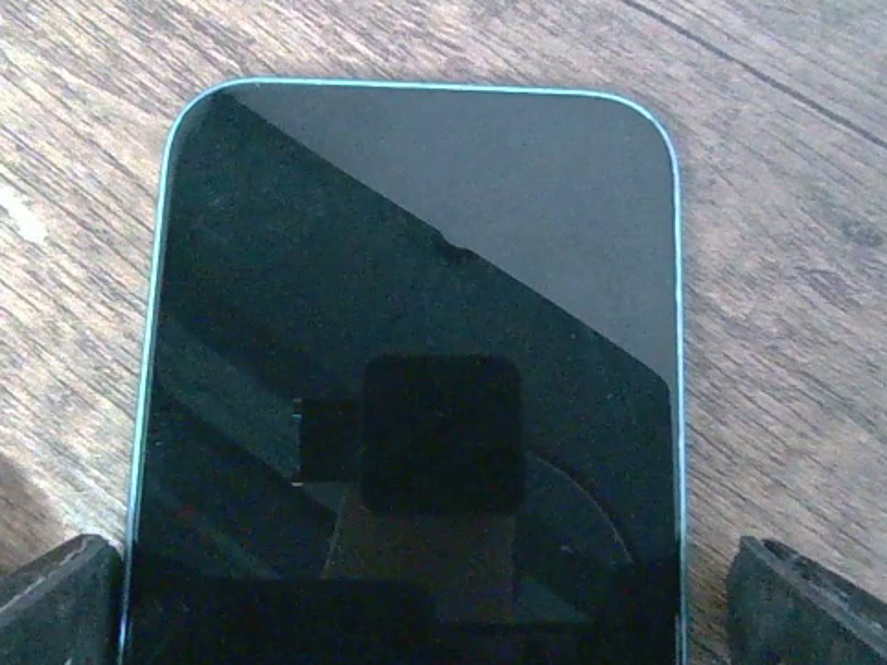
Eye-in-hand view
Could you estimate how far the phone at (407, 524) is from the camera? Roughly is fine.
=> 9 cm.
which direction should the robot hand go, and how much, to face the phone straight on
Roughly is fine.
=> Left 0 cm, up 1 cm.
